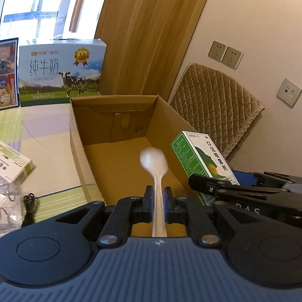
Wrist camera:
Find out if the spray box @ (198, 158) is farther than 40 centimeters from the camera no
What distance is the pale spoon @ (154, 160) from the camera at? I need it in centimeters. About 17.0 centimeters.
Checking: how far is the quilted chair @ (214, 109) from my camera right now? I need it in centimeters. 69.5 centimeters, roughly.
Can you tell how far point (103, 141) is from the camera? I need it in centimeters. Point (103, 141) sits about 41.9 centimeters away.
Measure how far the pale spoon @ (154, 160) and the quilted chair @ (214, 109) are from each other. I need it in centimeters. I get 61.9 centimeters.
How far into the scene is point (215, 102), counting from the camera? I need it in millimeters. Roughly 687 millimeters from the viewpoint.
